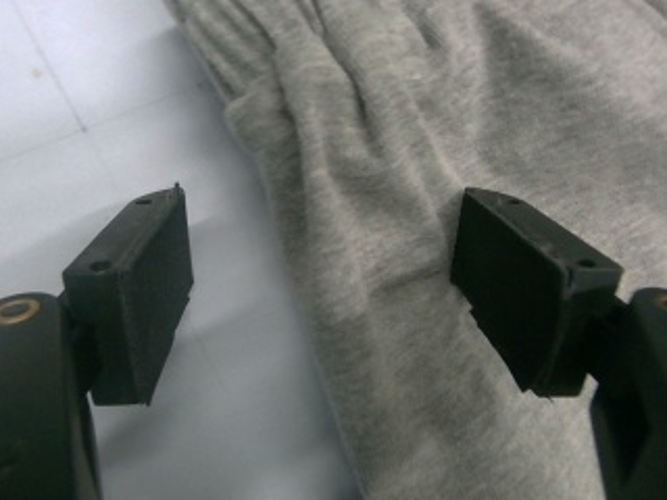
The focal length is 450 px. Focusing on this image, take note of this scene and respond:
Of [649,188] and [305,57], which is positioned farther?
[649,188]

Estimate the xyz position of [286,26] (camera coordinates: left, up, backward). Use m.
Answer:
(0.011, 0.051, -0.103)

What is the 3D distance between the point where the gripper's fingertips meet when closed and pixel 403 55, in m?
0.048

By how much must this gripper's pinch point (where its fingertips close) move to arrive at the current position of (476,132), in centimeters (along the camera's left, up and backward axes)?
(-4.0, 2.6, -1.3)

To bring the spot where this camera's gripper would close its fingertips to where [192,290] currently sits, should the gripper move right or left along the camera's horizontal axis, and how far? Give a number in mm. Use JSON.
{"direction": "left", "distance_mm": 29}

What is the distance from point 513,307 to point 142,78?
9.9cm

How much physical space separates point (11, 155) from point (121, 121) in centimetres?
2.5

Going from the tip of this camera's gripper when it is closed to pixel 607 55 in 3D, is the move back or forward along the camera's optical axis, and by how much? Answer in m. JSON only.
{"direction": "forward", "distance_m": 0.029}

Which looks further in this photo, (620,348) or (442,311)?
(442,311)

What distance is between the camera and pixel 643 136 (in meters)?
0.134

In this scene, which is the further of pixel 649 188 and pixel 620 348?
pixel 649 188

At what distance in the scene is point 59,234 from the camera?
9.5cm

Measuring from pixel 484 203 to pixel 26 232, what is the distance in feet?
0.323

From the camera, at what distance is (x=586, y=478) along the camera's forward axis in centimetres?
10.7

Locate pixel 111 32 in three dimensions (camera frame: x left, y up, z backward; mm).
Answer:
(56, 55, -109)

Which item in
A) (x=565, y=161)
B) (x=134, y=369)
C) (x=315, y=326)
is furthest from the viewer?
(x=565, y=161)

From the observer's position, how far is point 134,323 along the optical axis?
0.068m

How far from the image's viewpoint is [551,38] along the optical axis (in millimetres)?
129

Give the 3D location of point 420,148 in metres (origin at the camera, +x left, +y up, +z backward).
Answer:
(-0.020, 0.023, -0.106)

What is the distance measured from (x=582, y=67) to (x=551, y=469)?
104 mm

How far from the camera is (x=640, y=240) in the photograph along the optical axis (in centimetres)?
13.1

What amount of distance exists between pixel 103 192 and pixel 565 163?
11.9 cm

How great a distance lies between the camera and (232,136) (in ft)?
0.366

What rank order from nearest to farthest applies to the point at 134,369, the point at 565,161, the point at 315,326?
the point at 134,369
the point at 315,326
the point at 565,161

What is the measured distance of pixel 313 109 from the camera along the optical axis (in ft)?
0.325

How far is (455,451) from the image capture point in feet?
0.322

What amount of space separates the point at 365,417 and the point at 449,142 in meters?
0.068
